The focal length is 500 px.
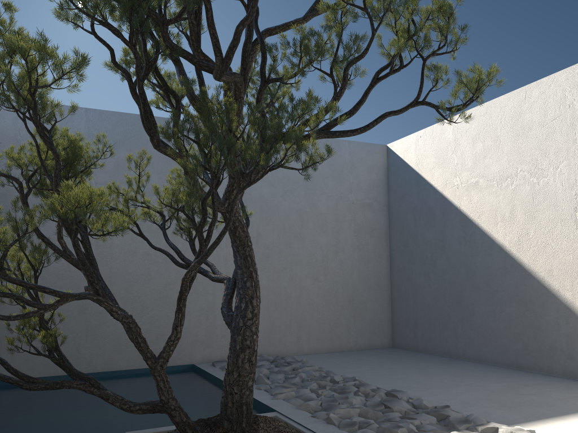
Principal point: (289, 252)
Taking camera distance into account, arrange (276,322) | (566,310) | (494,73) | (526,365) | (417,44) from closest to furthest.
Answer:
(494,73), (417,44), (566,310), (526,365), (276,322)

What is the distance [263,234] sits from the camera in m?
6.00

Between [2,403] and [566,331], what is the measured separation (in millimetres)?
4802

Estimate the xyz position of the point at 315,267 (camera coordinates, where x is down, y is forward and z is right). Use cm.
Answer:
(19, 627, 34)

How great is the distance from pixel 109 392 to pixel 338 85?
1.87 metres

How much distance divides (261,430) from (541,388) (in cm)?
257

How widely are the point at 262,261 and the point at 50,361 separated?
2488 mm

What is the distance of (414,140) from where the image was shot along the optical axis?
6318mm

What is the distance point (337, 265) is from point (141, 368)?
267 centimetres

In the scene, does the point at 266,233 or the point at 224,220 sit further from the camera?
the point at 266,233

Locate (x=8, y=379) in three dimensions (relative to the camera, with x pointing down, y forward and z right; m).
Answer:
(0.58, 2.27, -1.27)

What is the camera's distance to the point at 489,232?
17.1 feet

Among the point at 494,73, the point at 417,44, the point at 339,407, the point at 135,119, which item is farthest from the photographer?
the point at 135,119

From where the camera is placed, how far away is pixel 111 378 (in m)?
5.02

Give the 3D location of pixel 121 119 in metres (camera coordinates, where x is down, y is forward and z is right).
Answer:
(-1.43, 5.38, -1.81)

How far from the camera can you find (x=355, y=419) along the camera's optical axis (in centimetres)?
316

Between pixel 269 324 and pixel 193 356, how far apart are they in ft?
3.19

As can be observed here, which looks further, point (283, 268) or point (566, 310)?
point (283, 268)

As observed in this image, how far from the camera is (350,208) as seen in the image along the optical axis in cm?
654

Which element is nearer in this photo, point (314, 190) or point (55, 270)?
point (55, 270)

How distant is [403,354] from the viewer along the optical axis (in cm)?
597

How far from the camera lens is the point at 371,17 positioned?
2.01 metres

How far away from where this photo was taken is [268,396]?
389cm
